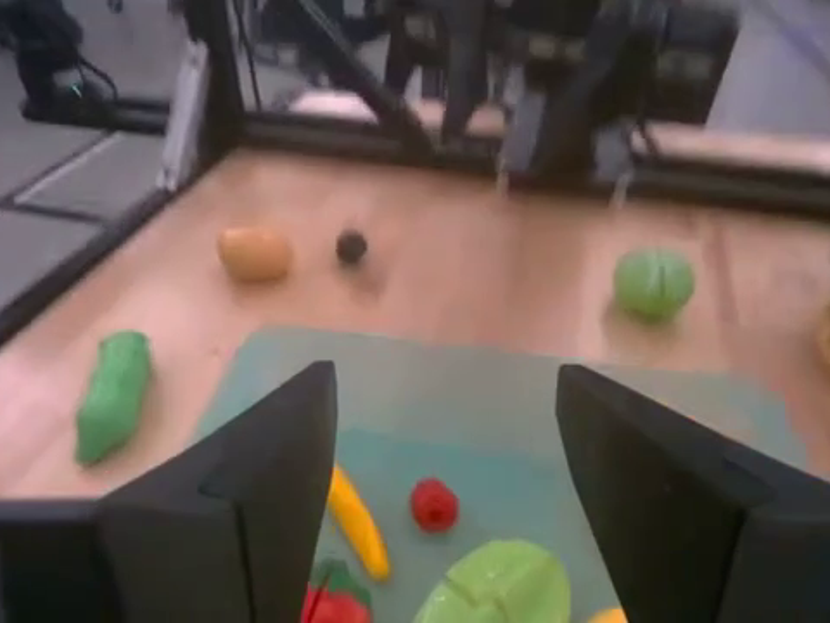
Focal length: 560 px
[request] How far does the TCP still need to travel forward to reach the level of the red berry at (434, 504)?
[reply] about 120 mm
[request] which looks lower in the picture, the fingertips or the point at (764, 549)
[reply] the point at (764, 549)
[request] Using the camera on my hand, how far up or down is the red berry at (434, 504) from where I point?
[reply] 126 mm down
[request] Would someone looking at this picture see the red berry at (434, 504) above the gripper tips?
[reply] no
